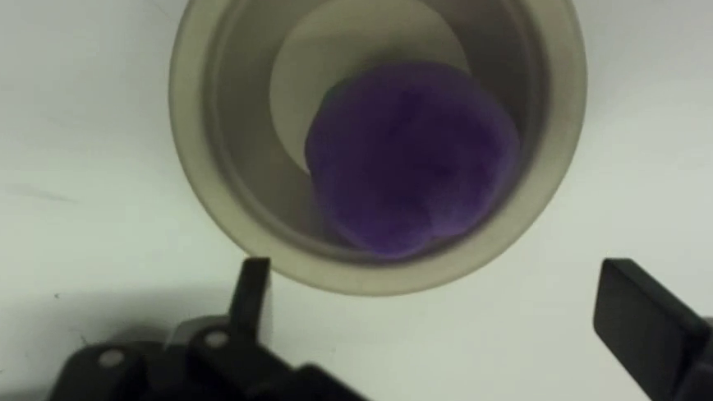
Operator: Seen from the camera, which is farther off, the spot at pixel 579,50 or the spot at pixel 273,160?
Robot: The spot at pixel 273,160
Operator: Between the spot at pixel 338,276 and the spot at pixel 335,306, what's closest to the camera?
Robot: The spot at pixel 338,276
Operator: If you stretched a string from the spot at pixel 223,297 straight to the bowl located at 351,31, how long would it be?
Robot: About 14.1 cm
